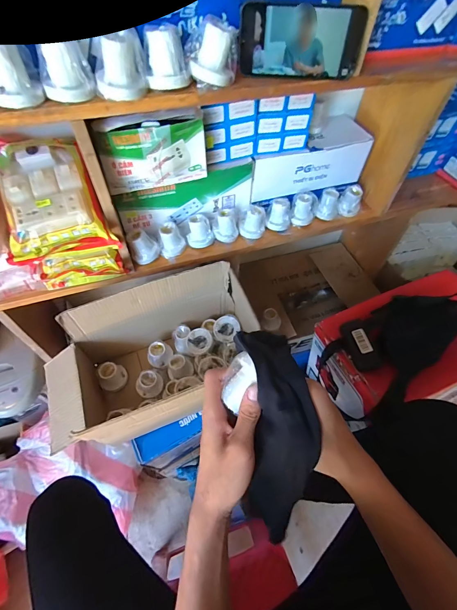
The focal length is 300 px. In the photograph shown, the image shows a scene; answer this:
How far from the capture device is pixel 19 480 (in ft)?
2.440

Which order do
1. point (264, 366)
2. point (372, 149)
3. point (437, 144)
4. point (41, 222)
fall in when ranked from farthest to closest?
point (437, 144) → point (372, 149) → point (41, 222) → point (264, 366)

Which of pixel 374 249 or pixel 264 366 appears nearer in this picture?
pixel 264 366

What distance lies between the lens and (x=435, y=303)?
60.7 centimetres

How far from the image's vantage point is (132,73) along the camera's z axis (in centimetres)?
35.6

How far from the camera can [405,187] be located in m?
0.862

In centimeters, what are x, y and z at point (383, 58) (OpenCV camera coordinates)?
(26.0, -41.3, 49.7)

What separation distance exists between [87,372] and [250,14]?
2.040 ft

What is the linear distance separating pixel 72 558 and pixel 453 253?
1.401 m

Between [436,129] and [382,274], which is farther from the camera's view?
[382,274]

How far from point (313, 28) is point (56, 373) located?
691mm

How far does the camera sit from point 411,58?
0.512m

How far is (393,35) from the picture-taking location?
18.68 inches

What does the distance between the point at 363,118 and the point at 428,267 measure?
2.217 ft

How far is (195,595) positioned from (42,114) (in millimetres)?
533

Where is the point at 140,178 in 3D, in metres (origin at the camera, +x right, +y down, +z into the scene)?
(-0.148, -0.212, 0.497)

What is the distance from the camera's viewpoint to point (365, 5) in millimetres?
394

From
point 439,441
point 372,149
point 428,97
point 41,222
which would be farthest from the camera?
point 372,149

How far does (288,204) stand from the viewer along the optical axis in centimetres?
66.4

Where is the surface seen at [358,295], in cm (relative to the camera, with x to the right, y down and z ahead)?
(40.5, -3.0, 92.6)

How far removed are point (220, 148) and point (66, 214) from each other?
296 millimetres

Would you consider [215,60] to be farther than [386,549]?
Yes

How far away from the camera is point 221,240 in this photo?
25.43 inches
